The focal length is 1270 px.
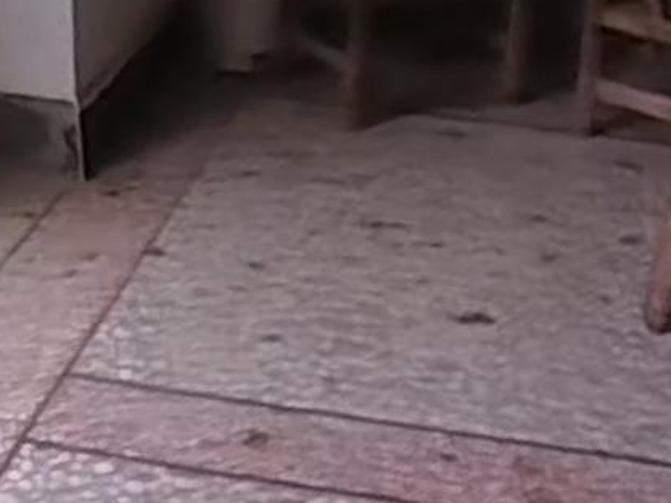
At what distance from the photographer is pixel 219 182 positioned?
2047mm

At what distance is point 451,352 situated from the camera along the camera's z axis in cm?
163.0

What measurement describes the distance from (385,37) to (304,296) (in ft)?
2.52

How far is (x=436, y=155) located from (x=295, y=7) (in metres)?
0.40

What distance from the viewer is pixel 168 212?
1.92 metres

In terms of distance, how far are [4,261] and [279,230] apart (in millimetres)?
405

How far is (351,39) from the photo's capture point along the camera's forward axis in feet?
7.55

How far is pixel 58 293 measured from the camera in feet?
5.48

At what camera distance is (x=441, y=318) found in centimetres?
170.5

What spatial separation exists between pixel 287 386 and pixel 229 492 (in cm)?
22.3

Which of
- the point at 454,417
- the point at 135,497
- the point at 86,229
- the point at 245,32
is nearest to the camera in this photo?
the point at 135,497

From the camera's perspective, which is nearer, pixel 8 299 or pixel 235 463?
pixel 235 463

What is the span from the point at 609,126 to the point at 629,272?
1.878ft

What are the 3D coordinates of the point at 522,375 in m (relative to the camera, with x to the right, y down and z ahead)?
(0.234, 0.156, 1.595)

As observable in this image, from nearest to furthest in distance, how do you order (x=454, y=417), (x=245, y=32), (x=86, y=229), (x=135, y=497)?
(x=135, y=497), (x=454, y=417), (x=86, y=229), (x=245, y=32)

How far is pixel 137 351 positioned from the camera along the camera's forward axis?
156.3 cm

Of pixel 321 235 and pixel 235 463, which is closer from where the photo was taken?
pixel 235 463

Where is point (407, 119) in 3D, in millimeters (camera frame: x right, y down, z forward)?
(132, -242, 2344)

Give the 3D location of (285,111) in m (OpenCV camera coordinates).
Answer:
(-0.099, -0.276, 2.514)

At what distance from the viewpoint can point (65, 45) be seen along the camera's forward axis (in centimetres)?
193.5

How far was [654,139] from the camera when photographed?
2257 millimetres

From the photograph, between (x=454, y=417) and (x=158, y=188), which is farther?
(x=158, y=188)

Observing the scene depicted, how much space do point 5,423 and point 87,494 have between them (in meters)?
0.16
